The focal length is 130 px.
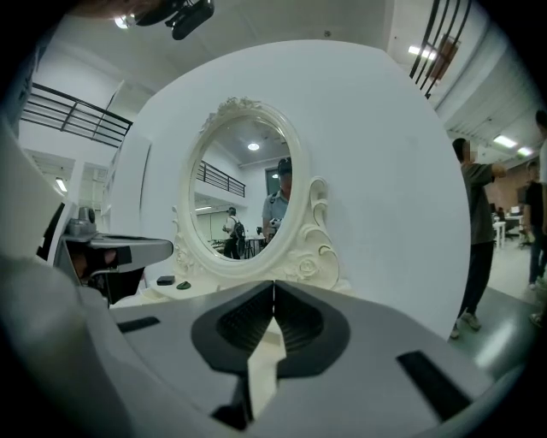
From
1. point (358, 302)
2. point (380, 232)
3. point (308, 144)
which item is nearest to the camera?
point (358, 302)

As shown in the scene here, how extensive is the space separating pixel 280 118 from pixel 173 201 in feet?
2.020

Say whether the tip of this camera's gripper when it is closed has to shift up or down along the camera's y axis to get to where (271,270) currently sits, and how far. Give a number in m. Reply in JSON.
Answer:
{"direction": "down", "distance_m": 0.097}

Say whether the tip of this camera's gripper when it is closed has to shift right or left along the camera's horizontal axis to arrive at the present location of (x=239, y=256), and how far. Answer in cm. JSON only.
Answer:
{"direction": "left", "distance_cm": 11.2}

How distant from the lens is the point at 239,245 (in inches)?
16.71

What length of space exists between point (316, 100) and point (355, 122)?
0.506 feet

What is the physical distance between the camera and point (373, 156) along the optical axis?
0.292 m

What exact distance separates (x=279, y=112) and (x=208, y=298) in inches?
19.95

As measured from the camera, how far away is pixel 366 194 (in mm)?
298

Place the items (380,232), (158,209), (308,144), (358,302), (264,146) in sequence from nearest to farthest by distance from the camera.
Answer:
1. (358,302)
2. (380,232)
3. (308,144)
4. (264,146)
5. (158,209)

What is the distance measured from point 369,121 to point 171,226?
927mm

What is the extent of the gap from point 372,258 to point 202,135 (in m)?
0.749

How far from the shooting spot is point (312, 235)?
0.317 metres

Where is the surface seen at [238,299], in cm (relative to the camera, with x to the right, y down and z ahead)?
(-2.3, 5.1, 7.0)

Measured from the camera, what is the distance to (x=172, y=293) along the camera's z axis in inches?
12.26

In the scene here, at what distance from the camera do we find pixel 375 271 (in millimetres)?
278

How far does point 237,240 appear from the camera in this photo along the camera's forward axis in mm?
430

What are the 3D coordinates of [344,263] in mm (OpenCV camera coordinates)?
(181, 121, 304)

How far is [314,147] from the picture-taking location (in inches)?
13.34

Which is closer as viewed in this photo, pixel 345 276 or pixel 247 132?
pixel 345 276

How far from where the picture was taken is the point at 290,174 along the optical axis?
37.3cm

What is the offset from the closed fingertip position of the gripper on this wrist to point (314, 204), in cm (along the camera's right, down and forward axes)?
(11.1, -8.4, 21.7)

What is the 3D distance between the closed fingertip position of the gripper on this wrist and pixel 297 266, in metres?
0.235

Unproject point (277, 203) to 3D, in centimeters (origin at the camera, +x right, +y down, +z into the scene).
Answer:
(0.7, -4.2, 39.0)

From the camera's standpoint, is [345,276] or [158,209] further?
[158,209]

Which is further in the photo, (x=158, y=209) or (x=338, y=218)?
(x=158, y=209)

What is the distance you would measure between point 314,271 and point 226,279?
27.2 cm
